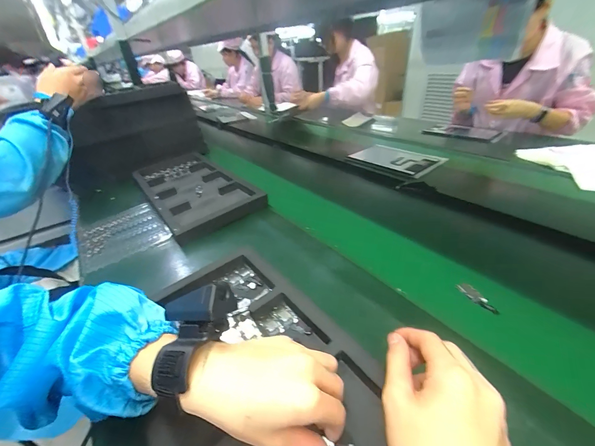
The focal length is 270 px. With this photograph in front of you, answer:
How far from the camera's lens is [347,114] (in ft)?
5.12

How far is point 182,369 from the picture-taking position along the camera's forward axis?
20.9 cm

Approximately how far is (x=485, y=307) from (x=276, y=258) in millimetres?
327

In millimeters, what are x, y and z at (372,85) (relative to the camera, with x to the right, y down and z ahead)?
(423, -775, 1494)

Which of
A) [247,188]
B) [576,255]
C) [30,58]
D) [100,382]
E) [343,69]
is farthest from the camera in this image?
[30,58]

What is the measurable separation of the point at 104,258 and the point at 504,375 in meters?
0.69

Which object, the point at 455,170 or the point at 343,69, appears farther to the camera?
the point at 343,69

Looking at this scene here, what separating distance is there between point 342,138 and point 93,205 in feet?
3.21

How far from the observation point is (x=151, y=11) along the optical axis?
0.84 m

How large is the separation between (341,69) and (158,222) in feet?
4.62

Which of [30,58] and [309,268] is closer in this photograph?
[309,268]

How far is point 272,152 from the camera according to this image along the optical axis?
1.11 metres

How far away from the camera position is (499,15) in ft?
2.35

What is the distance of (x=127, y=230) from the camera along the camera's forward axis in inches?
24.80

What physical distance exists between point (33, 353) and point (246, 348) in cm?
19.9

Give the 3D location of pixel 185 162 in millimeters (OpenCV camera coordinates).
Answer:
(-390, -212, 926)

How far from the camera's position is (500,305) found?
371 mm

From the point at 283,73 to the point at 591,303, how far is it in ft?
6.46

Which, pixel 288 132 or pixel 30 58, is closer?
pixel 288 132

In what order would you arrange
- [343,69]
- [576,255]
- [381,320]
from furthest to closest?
[343,69], [576,255], [381,320]

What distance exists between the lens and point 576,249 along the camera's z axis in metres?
0.46

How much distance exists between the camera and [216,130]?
1.44m

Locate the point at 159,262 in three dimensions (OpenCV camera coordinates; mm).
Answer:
(-283, 82, 545)
